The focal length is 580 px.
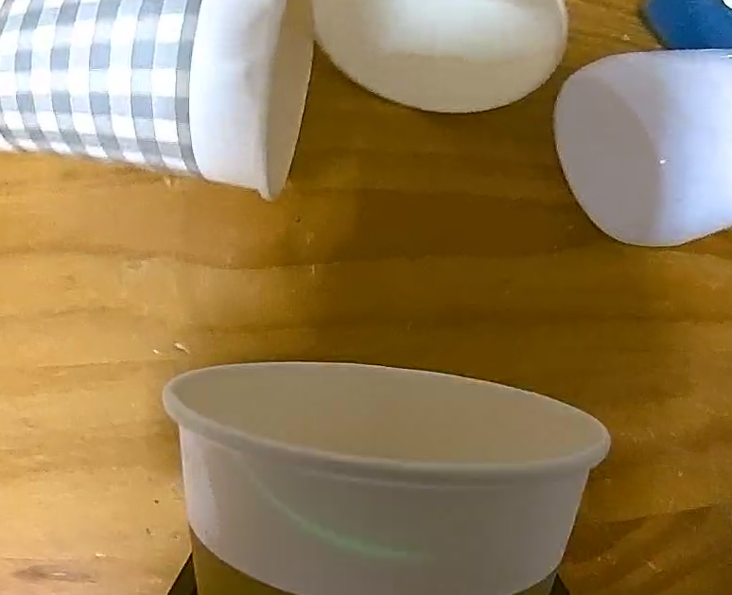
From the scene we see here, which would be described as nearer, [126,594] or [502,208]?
[126,594]

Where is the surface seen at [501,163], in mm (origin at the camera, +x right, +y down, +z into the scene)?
(44, -45, 186)

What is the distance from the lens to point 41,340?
0.14 meters

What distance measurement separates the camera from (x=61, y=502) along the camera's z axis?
13.2cm

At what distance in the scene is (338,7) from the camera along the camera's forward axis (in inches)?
5.97

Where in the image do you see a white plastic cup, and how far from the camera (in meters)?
[684,145], 0.145 meters

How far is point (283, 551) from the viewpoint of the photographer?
62 mm

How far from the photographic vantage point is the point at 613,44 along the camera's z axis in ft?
0.71

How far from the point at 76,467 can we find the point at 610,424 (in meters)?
0.16

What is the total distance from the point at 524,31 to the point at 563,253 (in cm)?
7.3

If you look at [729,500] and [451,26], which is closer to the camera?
[451,26]

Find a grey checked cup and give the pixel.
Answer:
[126, 64]

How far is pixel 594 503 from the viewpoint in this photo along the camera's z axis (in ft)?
0.54

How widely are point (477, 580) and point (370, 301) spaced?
0.11m

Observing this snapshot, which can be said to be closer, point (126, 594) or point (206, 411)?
point (206, 411)

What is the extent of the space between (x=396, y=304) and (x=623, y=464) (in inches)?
3.54

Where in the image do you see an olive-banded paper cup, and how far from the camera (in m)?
(372, 585), 0.061 m

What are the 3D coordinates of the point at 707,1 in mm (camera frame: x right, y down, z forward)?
(131, -124, 179)

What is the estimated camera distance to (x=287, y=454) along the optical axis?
0.196 feet

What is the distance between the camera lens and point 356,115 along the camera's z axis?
179mm
